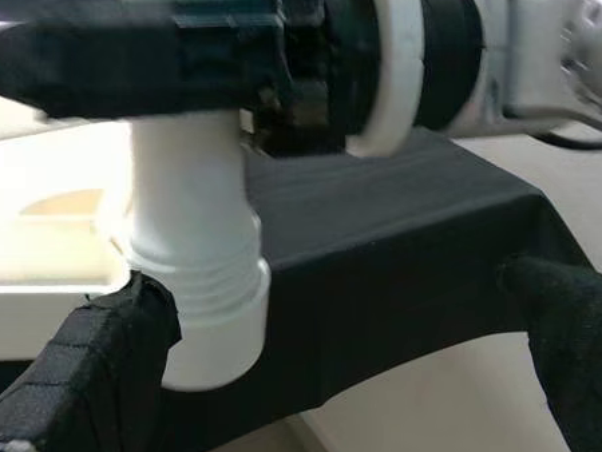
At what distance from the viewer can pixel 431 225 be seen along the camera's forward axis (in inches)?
12.16

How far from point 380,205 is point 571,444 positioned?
0.245 m

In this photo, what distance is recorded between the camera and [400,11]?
144mm

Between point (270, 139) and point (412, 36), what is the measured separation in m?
0.047

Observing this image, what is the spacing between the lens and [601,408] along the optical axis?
0.075 m

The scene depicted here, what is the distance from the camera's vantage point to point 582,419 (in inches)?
3.10

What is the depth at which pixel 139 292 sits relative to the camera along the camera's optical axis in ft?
0.305

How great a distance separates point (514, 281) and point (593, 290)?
2.3 centimetres

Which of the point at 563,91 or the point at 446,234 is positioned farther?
the point at 446,234

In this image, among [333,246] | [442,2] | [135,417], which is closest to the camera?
[135,417]

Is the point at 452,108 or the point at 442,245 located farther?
the point at 442,245

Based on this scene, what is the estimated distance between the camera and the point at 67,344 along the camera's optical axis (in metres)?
0.075

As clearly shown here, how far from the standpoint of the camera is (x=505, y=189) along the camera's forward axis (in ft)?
1.145

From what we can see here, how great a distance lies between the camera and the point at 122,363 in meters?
0.079

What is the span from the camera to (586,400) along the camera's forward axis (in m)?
0.078

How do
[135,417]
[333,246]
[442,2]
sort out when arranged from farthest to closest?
1. [333,246]
2. [442,2]
3. [135,417]

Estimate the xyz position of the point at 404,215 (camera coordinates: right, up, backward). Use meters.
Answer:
(0.060, 0.006, -0.313)

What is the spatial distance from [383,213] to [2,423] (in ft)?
0.876

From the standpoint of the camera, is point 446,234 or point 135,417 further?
point 446,234

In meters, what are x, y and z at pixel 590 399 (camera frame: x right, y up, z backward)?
(0.042, -0.025, -0.077)

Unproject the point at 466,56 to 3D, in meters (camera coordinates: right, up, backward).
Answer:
(0.050, 0.051, -0.163)
